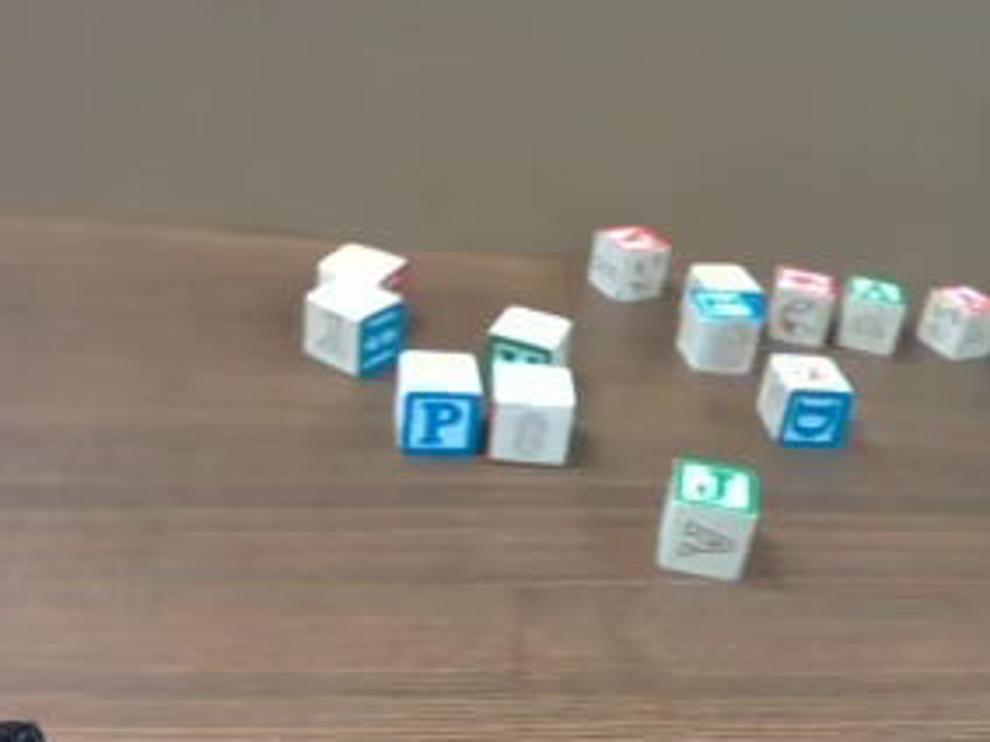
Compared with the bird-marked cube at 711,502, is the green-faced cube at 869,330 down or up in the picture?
up
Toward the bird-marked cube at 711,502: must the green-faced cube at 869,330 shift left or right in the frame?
left
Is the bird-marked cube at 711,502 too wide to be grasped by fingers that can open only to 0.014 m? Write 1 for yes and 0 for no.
1
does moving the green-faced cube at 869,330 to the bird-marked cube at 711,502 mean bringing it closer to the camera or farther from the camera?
closer
